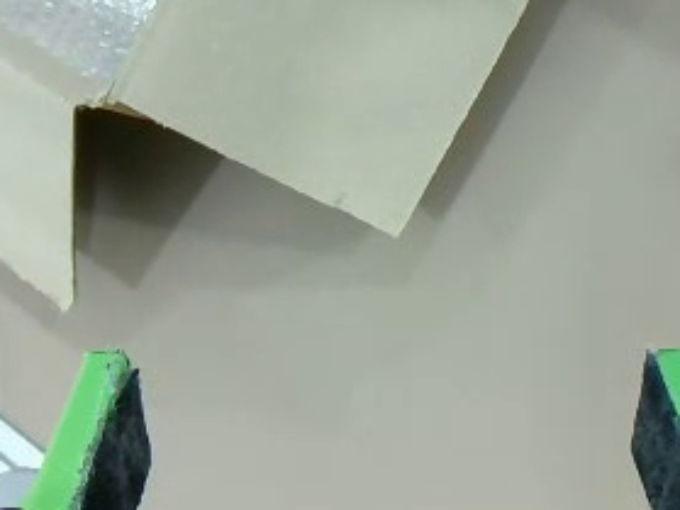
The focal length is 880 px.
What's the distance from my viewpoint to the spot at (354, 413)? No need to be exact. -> 16 inches
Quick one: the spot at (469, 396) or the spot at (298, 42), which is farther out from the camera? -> the spot at (469, 396)
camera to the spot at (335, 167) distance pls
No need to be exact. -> 14 inches
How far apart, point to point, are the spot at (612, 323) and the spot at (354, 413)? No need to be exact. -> 5 inches
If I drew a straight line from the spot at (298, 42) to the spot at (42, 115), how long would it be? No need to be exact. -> 4 inches
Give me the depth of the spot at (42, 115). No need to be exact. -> 13 inches
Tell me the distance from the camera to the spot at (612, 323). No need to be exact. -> 14 inches
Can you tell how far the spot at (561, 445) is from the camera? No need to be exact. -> 15 inches
